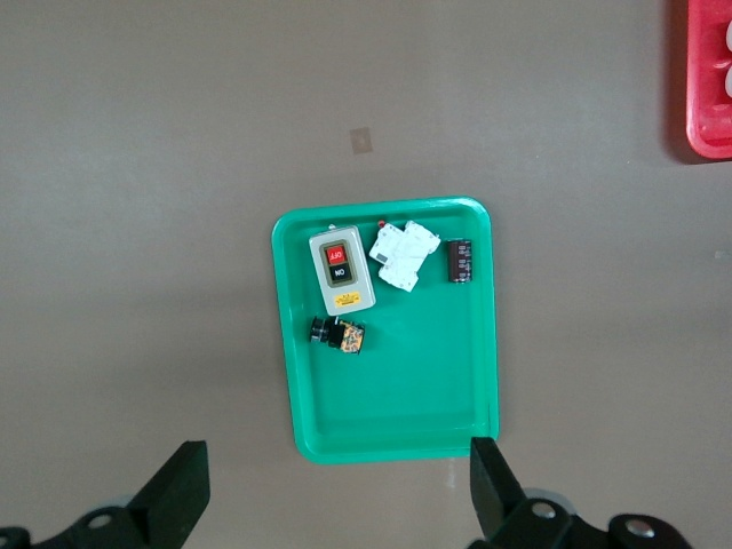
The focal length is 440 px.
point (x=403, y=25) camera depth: 522 mm
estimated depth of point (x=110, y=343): 595 mm
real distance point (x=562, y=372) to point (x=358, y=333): 274 mm
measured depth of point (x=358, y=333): 554 mm
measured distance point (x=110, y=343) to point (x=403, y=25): 555 mm
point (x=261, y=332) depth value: 585 mm
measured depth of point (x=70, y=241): 576 mm
